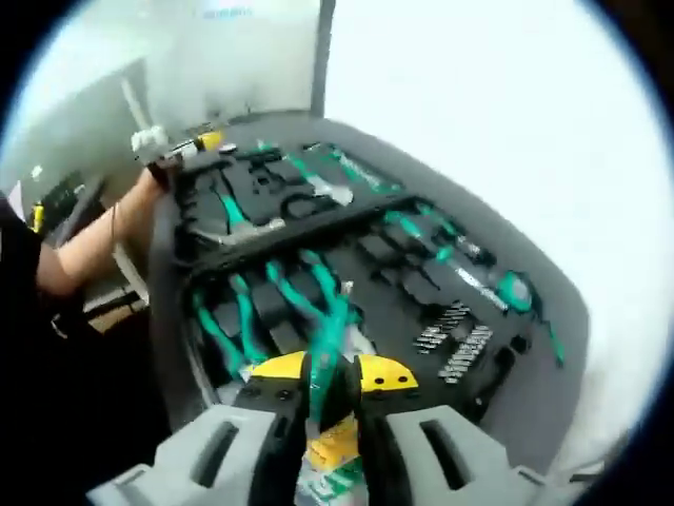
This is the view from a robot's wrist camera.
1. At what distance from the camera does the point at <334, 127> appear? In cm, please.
around 73.9 centimetres
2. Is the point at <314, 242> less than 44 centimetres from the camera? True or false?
true
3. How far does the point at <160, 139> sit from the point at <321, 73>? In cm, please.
around 78.3 centimetres
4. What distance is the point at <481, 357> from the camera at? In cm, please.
around 15.9 centimetres
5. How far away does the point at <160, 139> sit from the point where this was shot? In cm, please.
around 29.4 centimetres
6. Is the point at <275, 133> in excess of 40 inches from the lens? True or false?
false
